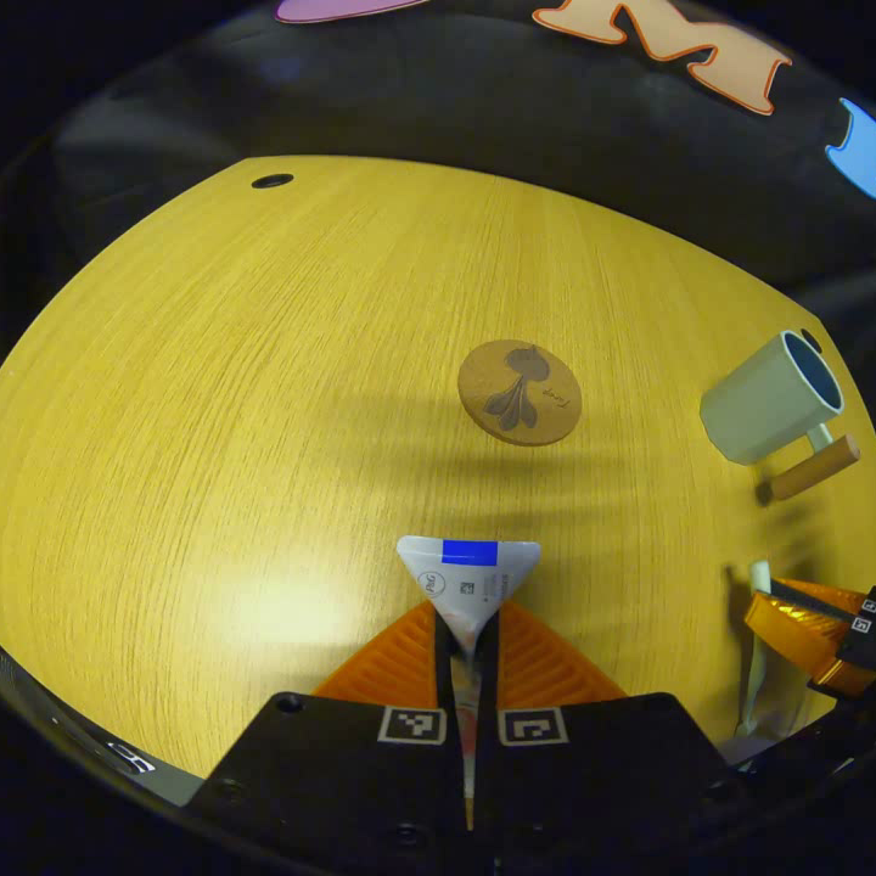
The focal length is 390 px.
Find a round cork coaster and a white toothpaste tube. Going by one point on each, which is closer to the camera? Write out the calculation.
Round cork coaster: at (520, 393), depth ≈ 23.5 cm
White toothpaste tube: at (471, 573), depth ≈ 12.6 cm
Comparison: 12.6 < 23.5
Answer: white toothpaste tube
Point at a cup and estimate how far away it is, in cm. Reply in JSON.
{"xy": [774, 403], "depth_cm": 20.5}
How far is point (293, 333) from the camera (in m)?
0.215
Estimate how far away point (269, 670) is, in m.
0.132
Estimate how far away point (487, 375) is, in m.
0.235
